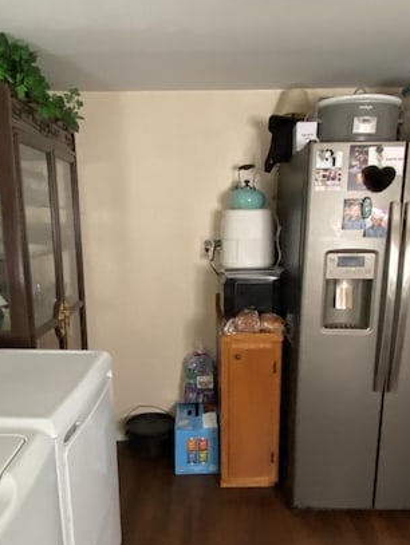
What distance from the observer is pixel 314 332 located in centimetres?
204

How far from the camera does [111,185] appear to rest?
9.06ft

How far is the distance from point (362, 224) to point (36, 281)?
1.49 metres

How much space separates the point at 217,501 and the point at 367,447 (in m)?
0.82

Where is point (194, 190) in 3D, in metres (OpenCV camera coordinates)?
(-0.06, -0.46, 2.75)

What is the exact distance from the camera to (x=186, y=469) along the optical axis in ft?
8.10

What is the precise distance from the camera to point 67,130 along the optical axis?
255 cm

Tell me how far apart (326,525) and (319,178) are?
1629 millimetres

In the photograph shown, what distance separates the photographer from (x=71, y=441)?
4.07ft

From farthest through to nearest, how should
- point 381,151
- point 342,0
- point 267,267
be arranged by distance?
1. point 267,267
2. point 381,151
3. point 342,0

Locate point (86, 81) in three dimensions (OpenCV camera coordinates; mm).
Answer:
(-619, -971, 2510)

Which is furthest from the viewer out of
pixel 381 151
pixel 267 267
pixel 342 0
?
pixel 267 267

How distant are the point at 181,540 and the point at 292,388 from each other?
35.0 inches

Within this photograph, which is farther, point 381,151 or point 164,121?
point 164,121

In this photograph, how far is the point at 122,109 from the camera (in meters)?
2.72

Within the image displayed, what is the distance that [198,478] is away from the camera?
2.44 metres

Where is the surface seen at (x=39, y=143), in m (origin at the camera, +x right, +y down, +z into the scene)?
(-0.74, -0.55, 2.12)

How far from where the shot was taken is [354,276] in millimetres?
2027

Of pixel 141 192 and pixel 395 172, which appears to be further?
pixel 141 192

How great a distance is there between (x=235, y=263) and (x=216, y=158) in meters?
0.68

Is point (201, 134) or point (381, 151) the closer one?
point (381, 151)

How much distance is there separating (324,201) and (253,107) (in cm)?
99

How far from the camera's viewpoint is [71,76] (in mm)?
2434
